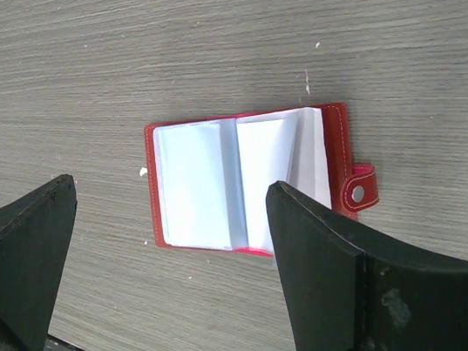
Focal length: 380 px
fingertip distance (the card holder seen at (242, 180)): 131 mm
